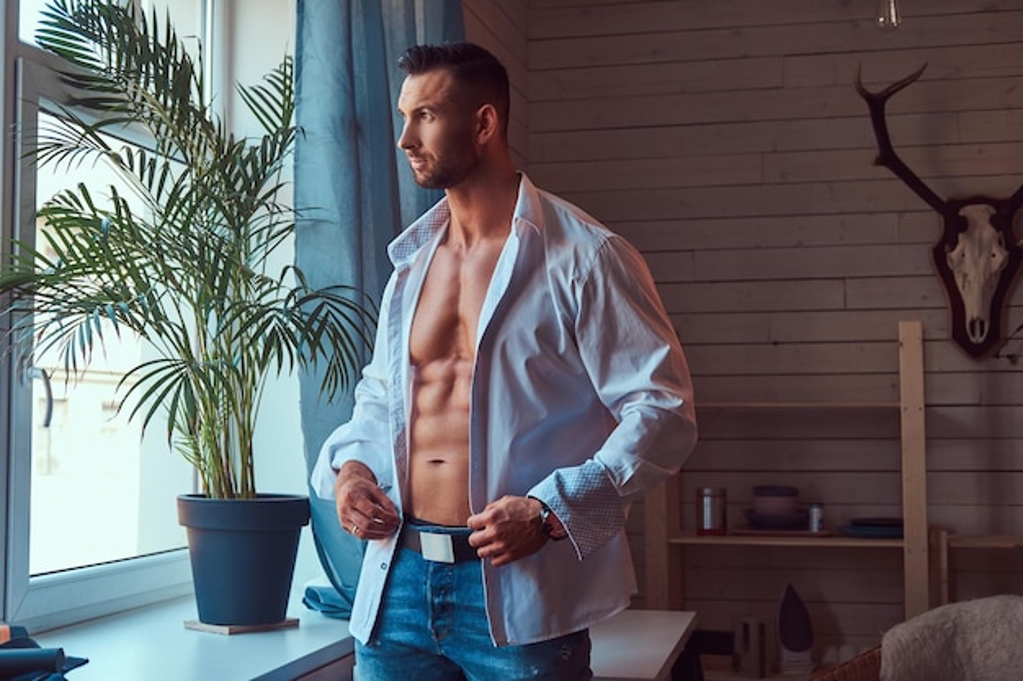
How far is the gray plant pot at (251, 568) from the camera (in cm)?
223.8
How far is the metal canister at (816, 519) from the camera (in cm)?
373.8
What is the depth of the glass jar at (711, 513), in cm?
378.3
